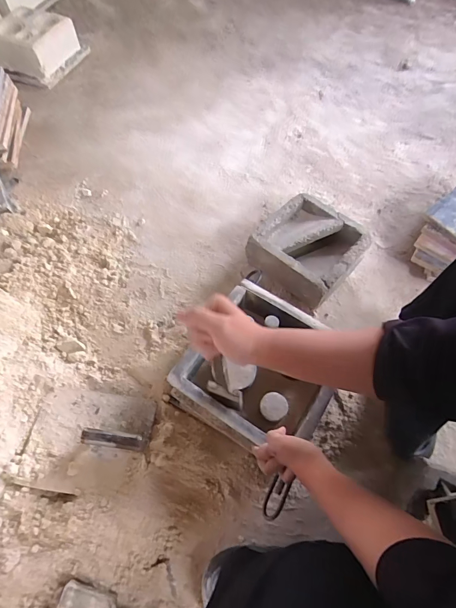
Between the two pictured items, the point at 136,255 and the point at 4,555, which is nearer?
the point at 4,555

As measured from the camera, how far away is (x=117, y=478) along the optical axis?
0.582 metres

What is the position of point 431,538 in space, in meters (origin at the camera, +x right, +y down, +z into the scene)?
(0.169, 0.195, 0.292)

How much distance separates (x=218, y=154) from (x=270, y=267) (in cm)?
41.0

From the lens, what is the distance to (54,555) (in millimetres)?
522

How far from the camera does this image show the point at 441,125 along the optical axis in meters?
1.092

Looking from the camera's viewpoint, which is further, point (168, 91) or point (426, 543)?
point (168, 91)

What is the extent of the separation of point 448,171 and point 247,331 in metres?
0.984

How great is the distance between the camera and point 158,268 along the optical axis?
0.819m

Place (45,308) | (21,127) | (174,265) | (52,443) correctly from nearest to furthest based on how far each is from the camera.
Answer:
1. (52,443)
2. (45,308)
3. (174,265)
4. (21,127)

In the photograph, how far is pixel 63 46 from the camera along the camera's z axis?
1.065 metres

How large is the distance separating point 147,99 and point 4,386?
880mm

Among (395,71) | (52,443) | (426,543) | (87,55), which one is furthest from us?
(395,71)

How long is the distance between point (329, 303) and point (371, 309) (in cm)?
9.2

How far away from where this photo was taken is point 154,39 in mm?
1238

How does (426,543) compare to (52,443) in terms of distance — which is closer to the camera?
(426,543)

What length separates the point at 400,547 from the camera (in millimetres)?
288

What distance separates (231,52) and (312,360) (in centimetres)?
122.8

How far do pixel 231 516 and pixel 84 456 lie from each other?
0.890 ft

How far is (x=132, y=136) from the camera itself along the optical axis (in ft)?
3.223

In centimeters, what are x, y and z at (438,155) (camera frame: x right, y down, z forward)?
(62.5, -44.1, 104.0)

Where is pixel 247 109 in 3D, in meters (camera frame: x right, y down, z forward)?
(0.061, -0.593, 1.070)

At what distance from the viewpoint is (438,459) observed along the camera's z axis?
0.655 meters
